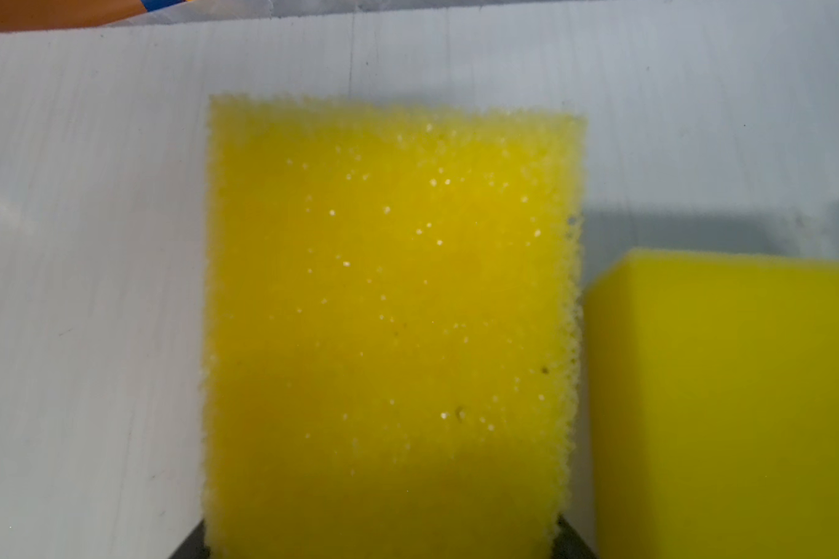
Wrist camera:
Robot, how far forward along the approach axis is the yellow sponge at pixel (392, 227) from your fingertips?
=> Roughly 7 millimetres.
